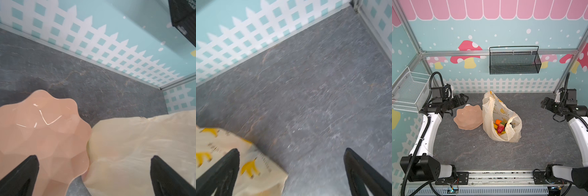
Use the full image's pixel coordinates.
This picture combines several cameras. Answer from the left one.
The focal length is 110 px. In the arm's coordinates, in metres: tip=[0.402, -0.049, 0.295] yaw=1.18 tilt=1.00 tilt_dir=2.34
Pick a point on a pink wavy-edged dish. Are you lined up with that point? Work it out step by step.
Pink wavy-edged dish: at (37, 129)
Where the gripper would land, going straight down: (37, 155)
Error right in the image ≈ -0.013 m
Error up in the image ≈ 0.063 m
Image right, in the arm's axes = (cos(yaw), sin(yaw)) = (cos(1.18), sin(1.18)) = (0.381, 0.925)
Image up, in the arm's axes = (-sin(yaw), cos(yaw)) = (-0.925, 0.381)
Move = error right * image right + error up * image up = -0.013 * (0.381, 0.925) + 0.063 * (-0.925, 0.381) = (-0.063, 0.012) m
New position = tip + move = (0.402, -0.049) + (-0.063, 0.012) = (0.339, -0.037) m
Distance to move = sqrt((-0.063)^2 + 0.012^2) = 0.064 m
Lined up (within 0.02 m)? 0.064 >= 0.02, so no
